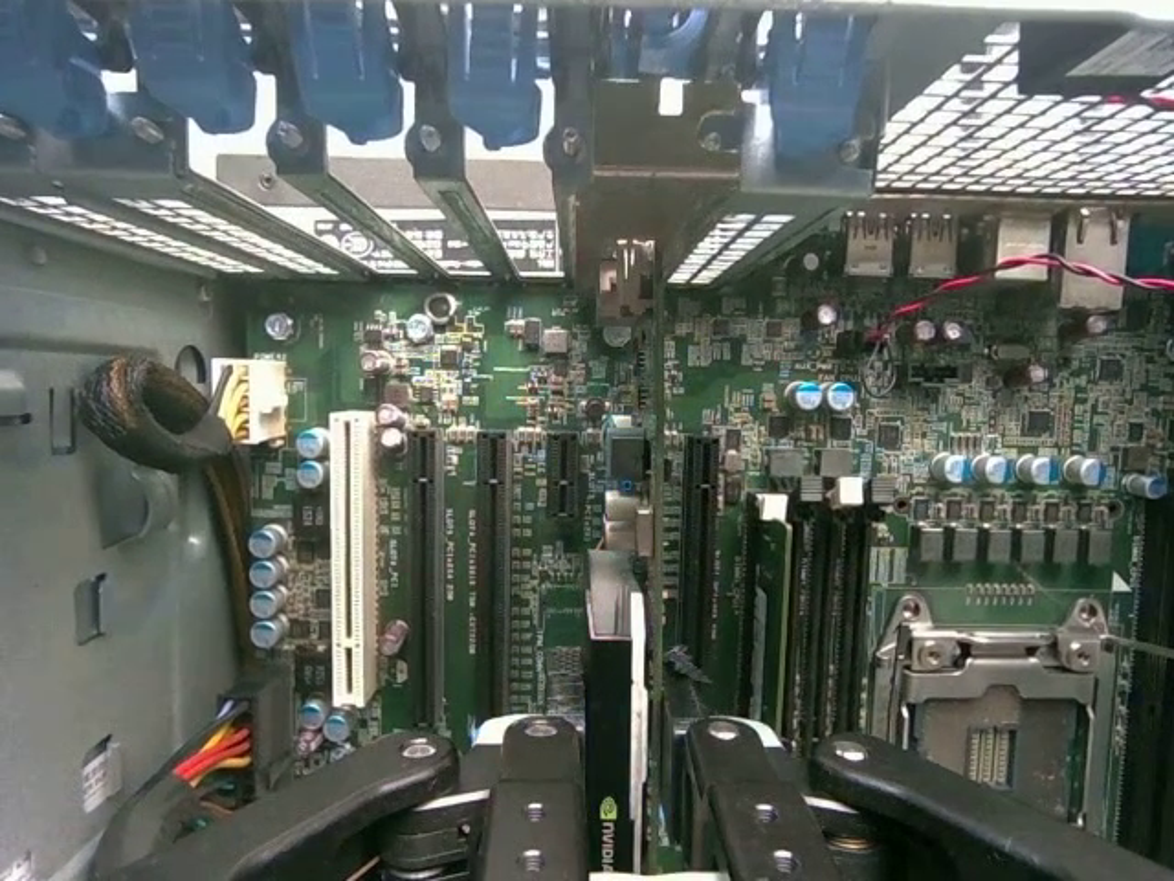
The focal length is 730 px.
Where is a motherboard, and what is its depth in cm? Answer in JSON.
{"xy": [886, 533], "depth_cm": 22.0}
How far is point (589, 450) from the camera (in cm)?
21.7
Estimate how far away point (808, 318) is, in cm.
21.4
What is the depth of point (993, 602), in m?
0.222
